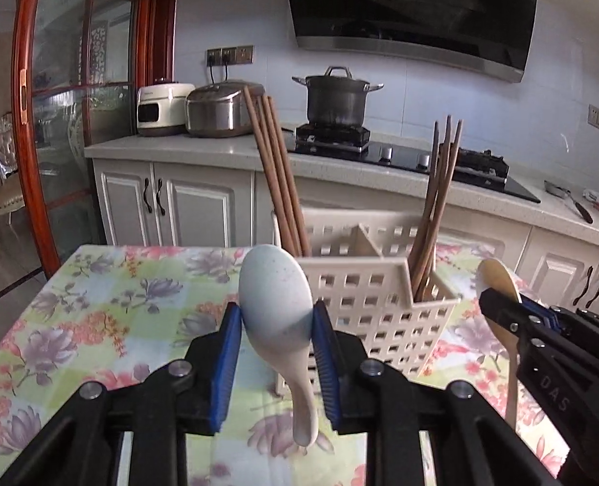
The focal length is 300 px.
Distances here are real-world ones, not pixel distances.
The distance of point (320,99) from point (401,309) is about eighty centimetres.
Point (401,309) appears at a camera distance of twenty-one centimetres.
Relative to the camera, point (320,99) sits at a depth of eighty-four centimetres.
